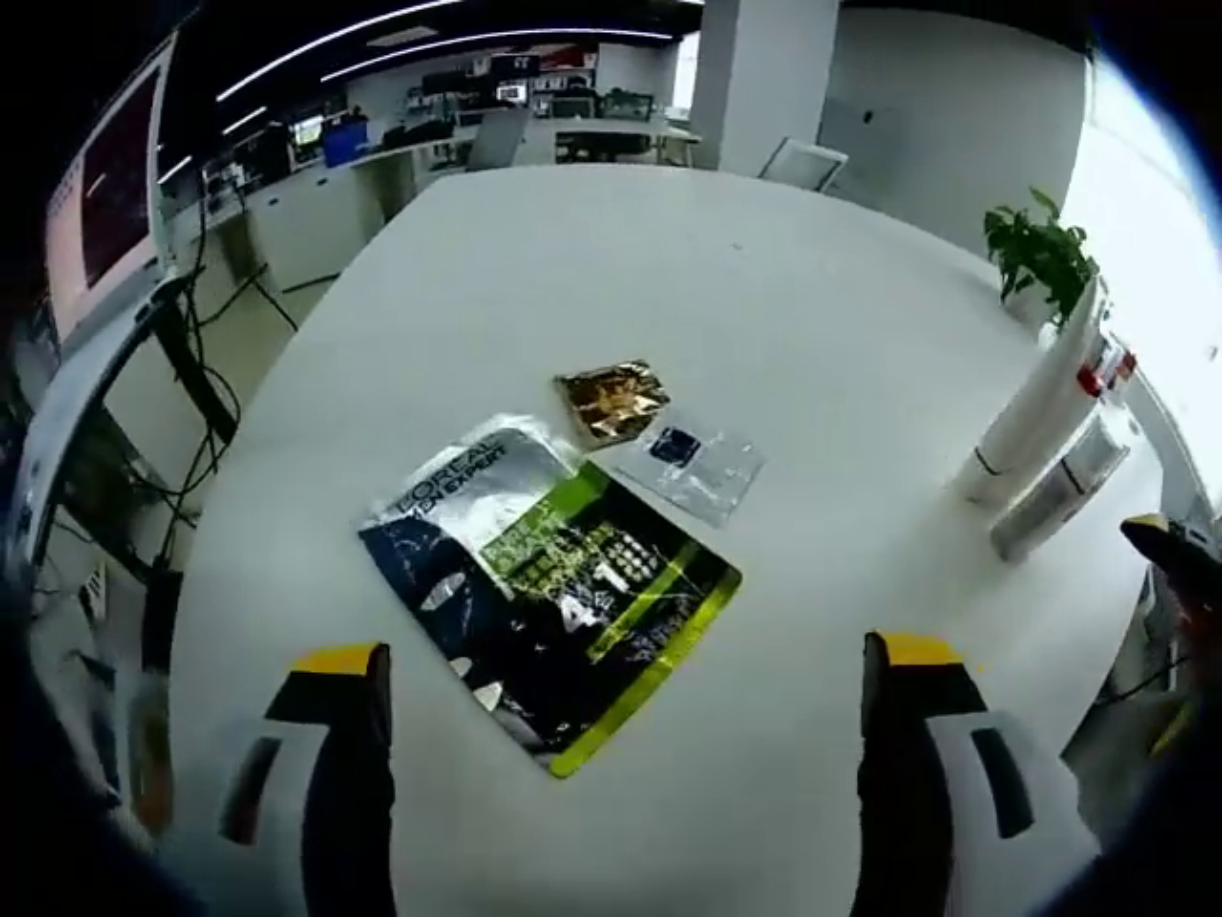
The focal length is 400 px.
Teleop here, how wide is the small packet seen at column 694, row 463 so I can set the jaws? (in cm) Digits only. 6.4
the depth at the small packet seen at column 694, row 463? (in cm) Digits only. 21.6
